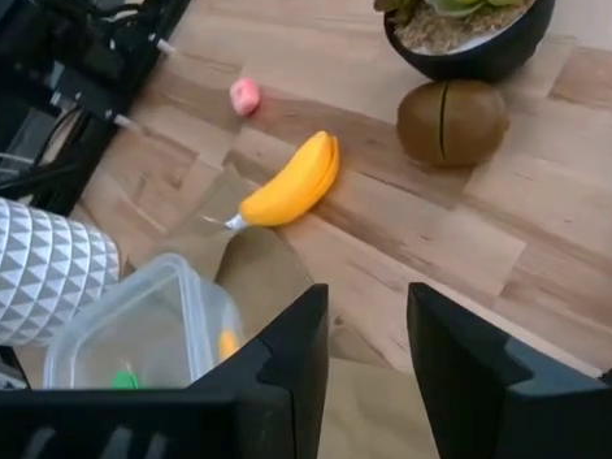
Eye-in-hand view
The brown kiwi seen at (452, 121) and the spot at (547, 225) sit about eight centimetres from each other.
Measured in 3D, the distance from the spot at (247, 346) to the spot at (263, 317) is twenty-five centimetres.
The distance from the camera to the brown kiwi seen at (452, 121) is twenty-three centimetres.
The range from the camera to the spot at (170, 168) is forty-six centimetres.
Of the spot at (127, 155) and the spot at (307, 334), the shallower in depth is the spot at (307, 334).
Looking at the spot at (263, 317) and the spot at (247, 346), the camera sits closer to the spot at (247, 346).
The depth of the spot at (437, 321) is eight centimetres.
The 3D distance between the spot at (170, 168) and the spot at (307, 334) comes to forty-one centimetres.
